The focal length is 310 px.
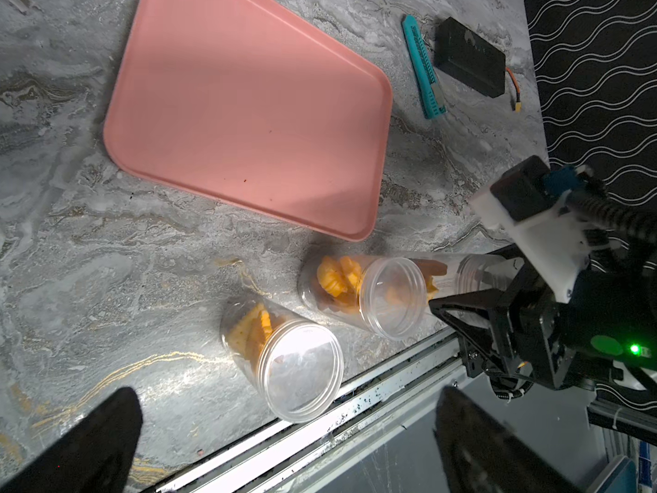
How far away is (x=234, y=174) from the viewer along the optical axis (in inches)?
11.95

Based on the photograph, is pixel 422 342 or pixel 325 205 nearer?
pixel 325 205

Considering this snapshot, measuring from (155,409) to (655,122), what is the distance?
0.846 m

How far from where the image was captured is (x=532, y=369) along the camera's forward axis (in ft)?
0.823

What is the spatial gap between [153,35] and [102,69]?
5.6cm

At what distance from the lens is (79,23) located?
0.761ft

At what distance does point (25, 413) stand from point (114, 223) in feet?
0.491

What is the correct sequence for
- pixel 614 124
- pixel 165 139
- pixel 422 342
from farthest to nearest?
pixel 614 124
pixel 422 342
pixel 165 139

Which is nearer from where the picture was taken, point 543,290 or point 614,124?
point 543,290

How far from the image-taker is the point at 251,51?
0.317 m

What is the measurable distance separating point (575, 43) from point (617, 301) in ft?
2.131

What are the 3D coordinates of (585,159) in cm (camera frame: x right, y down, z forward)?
(49.8, -16.2, 67.5)

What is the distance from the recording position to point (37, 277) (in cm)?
21.6

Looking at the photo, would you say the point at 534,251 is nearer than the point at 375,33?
Yes

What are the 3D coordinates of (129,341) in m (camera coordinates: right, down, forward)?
(-0.174, 0.077, 0.252)

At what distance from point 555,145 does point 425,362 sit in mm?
545

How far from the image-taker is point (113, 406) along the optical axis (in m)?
0.079

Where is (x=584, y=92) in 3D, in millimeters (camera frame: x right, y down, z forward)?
(486, -281, 655)

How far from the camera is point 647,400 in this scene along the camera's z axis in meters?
0.635

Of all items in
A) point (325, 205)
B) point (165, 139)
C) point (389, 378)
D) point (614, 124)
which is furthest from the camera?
point (614, 124)

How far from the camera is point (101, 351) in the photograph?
0.240m

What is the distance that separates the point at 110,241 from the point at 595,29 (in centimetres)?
85.7

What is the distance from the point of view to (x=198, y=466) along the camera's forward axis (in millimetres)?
284
